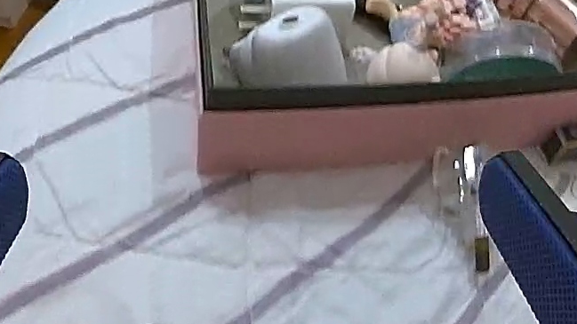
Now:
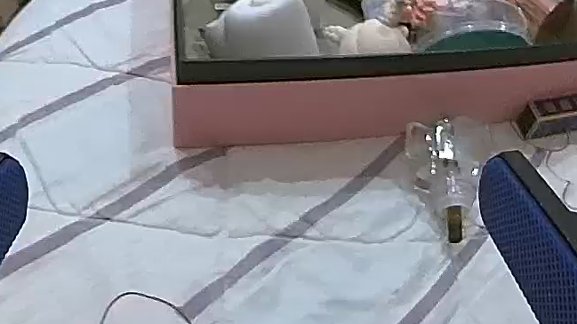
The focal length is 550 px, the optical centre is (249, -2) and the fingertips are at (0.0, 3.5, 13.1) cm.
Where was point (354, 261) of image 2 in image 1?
[381, 292]
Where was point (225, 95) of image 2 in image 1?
[252, 121]
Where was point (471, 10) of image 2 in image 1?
[498, 32]
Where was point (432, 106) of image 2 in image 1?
[460, 133]
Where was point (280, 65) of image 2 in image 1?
[309, 92]
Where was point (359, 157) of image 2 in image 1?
[386, 184]
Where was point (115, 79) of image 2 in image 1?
[136, 99]
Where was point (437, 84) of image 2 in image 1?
[466, 110]
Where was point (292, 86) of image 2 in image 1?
[320, 112]
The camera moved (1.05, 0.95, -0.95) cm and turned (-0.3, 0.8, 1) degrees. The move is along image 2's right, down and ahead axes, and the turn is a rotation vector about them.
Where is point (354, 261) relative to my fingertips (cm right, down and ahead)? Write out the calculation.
In image 1: (381, 292)
Lens distortion: too large to triangulate
Depth: about 22.1 cm
Right of the camera: about 4.7 cm
Down from the camera: about 11.7 cm
From the fingertips = (right, down, depth) - fingertips = (4.7, 11.7, 22.1) - (0.0, 3.5, 13.1) = (4.7, 8.2, 9.0) cm
Would closing now pinch that exact spot? no
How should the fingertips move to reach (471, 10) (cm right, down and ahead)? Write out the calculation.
In image 1: (498, 32)
Lens distortion: too large to triangulate
Depth: about 29.0 cm
Right of the camera: about 12.5 cm
Down from the camera: about 0.7 cm
From the fingertips = (right, down, depth) - fingertips = (12.5, 0.7, 29.0) - (0.0, 3.5, 13.1) = (12.5, -2.8, 15.9) cm
Would closing now pinch that exact spot? no
